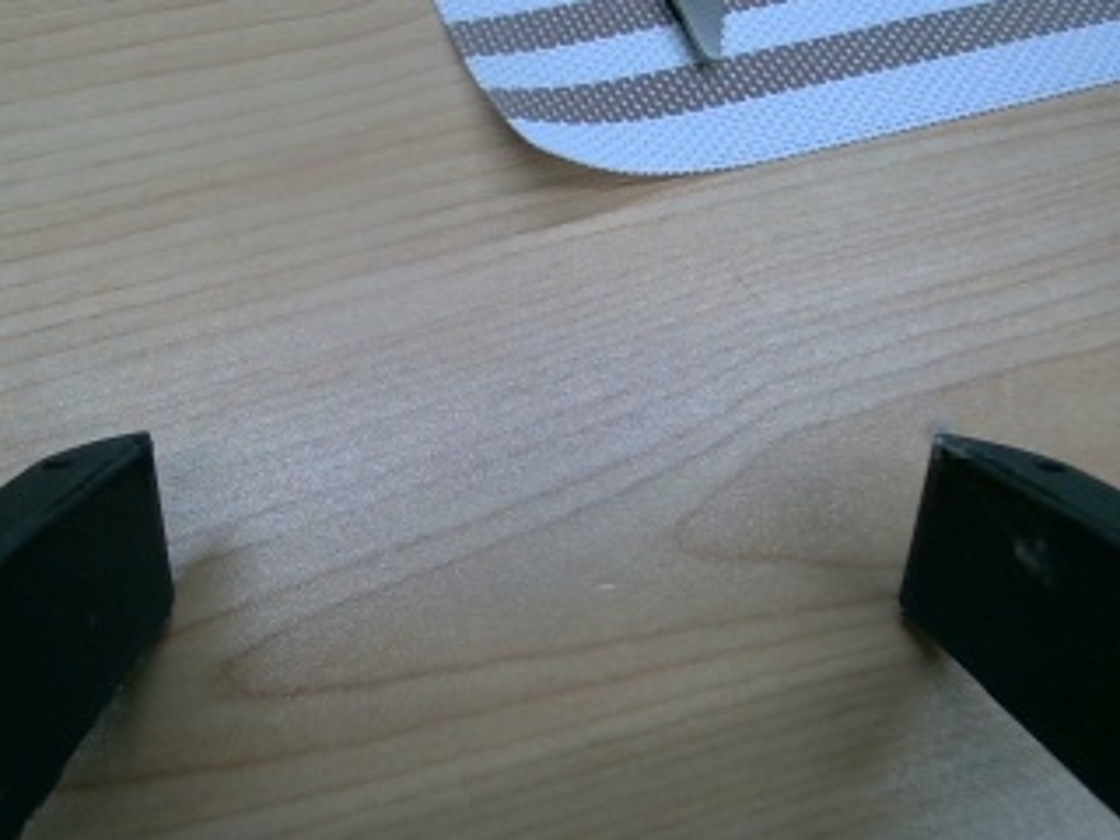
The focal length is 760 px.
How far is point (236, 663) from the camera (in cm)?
9.2
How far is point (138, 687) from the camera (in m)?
0.091
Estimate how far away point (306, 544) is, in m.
0.099
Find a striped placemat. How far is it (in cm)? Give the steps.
Location: (834, 89)
Opposite edges: (481, 87), (1100, 87)
Apparent span = 1100 - 481 = 619 px
Actual span ≈ 11.2 cm
Depth = focal length * actual span / apparent span = 760 * 11.2 / 619 = 13.8 cm
